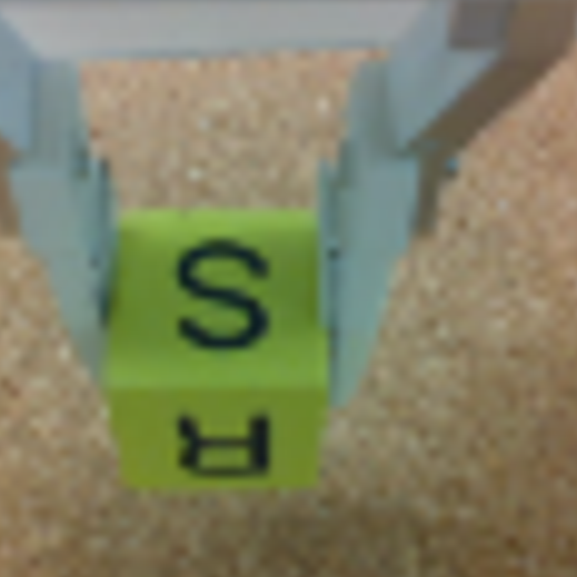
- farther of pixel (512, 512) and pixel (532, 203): Pixel (532, 203)
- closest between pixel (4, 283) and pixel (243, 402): Pixel (243, 402)
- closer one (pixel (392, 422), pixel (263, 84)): Pixel (392, 422)
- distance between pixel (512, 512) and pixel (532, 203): 4.3 inches
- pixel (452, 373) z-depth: 10.6 inches
